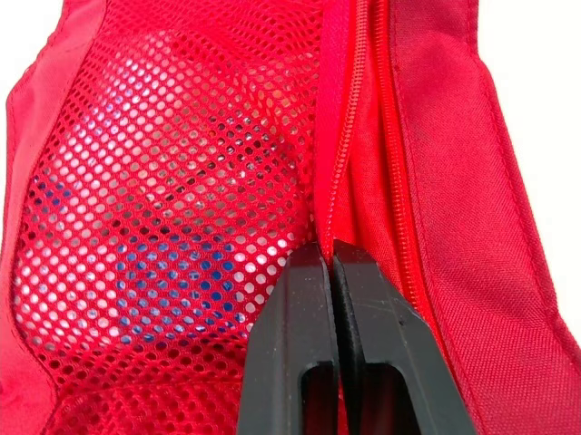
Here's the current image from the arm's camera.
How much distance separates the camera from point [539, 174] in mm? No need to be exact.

101mm

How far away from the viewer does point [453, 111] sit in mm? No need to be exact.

111mm

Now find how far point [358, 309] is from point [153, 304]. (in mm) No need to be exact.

59mm

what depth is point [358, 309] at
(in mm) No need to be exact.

65mm

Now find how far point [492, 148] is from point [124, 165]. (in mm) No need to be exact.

112mm

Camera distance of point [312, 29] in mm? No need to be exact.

114mm

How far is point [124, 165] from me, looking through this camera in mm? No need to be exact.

110mm

